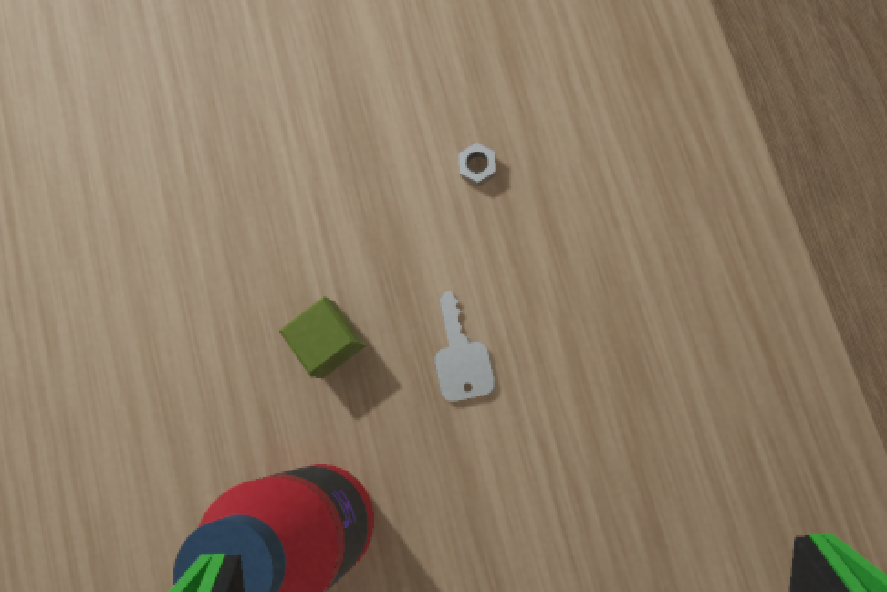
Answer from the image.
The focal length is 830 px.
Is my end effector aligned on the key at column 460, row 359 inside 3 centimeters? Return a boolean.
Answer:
false
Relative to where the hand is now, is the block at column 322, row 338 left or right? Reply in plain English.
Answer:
For the block at column 322, row 338, it's left.
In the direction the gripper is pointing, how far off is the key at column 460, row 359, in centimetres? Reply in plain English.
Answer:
Something like 24.0 centimeters.
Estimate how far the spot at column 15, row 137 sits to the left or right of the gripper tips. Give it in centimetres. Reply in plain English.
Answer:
21.4 centimeters to the left.
